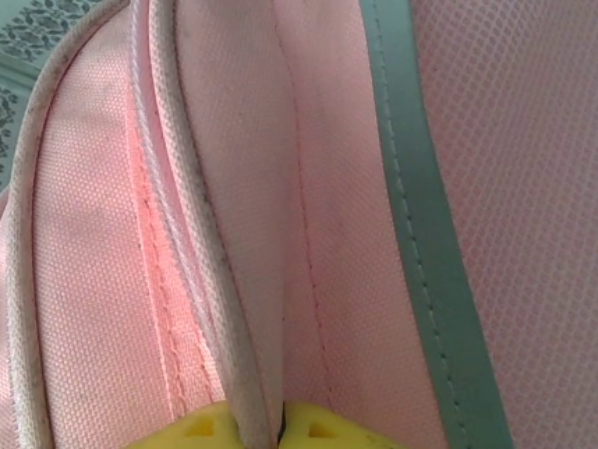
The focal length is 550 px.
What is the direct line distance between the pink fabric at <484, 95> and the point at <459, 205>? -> Approximately 2.2cm
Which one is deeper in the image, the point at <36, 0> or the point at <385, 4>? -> The point at <36, 0>
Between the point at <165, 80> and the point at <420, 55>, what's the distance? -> Approximately 5.2cm
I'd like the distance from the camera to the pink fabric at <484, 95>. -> Approximately 11.0cm
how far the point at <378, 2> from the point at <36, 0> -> Approximately 72.6cm
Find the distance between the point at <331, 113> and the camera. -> Approximately 10.8cm
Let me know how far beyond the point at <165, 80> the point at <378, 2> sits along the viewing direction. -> Approximately 2.3cm
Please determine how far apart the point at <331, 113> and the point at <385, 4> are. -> Approximately 2.3cm
